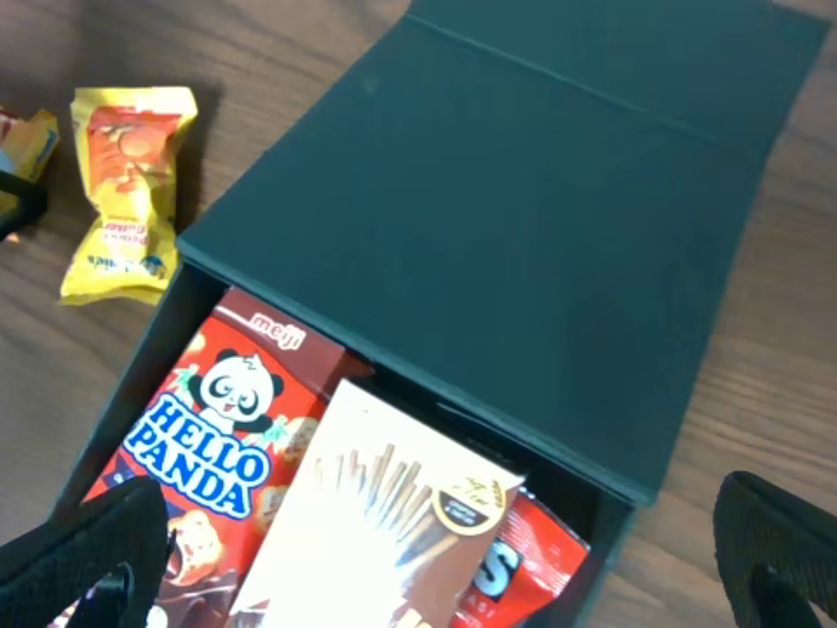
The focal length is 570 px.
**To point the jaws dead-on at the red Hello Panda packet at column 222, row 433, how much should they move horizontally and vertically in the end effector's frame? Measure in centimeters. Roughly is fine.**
8 cm to the left / 6 cm down

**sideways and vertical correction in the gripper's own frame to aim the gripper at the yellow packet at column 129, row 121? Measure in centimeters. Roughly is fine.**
16 cm to the left / 4 cm up

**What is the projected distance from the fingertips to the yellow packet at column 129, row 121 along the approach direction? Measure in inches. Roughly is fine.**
roughly 9 in

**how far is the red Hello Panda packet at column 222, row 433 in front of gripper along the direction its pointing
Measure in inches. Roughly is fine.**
roughly 4 in

